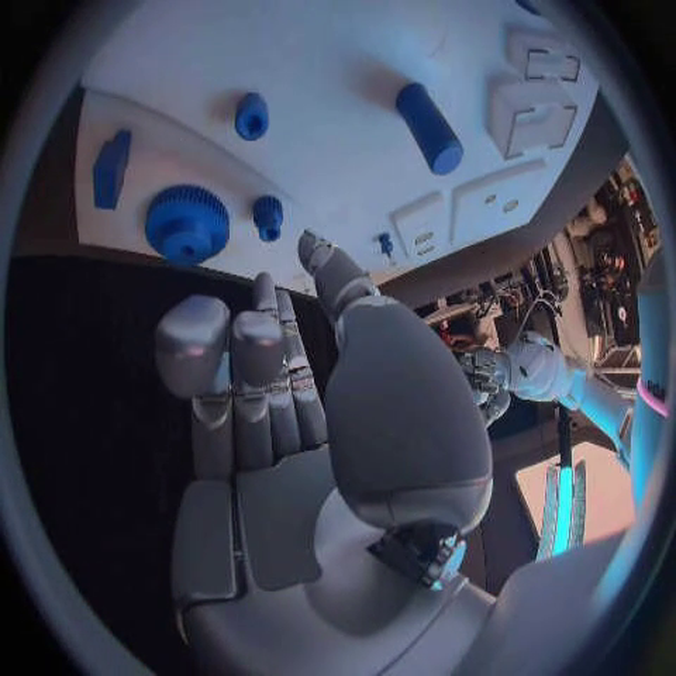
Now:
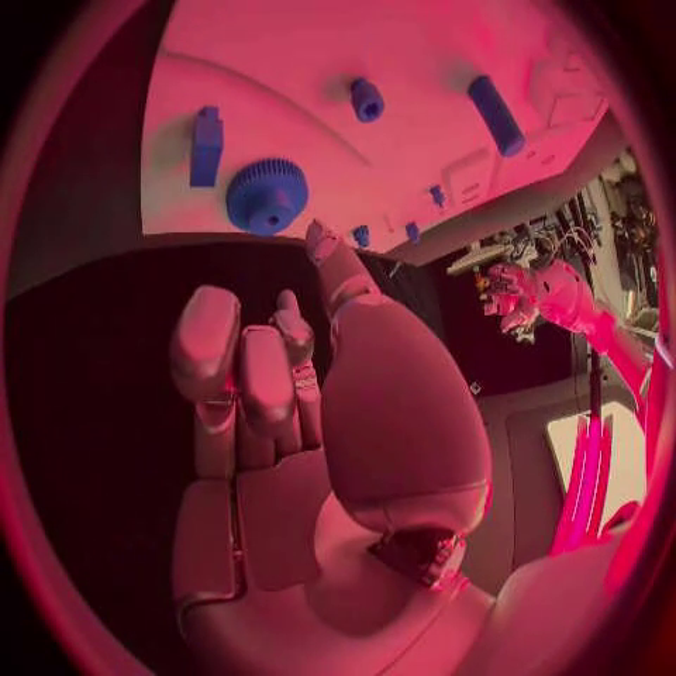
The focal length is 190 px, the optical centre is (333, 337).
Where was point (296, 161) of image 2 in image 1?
[214, 192]
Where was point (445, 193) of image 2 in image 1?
[395, 242]
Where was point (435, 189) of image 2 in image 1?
[384, 237]
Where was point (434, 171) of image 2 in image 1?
[378, 215]
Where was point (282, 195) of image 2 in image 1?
[199, 225]
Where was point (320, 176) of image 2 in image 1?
[243, 211]
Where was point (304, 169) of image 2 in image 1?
[224, 202]
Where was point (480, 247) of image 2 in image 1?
[447, 305]
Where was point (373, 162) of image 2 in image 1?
[300, 199]
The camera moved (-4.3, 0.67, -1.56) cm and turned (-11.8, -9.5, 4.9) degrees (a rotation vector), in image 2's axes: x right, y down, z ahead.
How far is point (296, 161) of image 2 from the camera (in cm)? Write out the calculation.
Same point in image 1: (214, 192)
Lens distortion: too large to triangulate
Estimated depth ≈ 10.3 cm
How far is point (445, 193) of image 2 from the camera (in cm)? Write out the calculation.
Same point in image 1: (395, 242)
Lens distortion: too large to triangulate
Estimated depth ≈ 18.9 cm
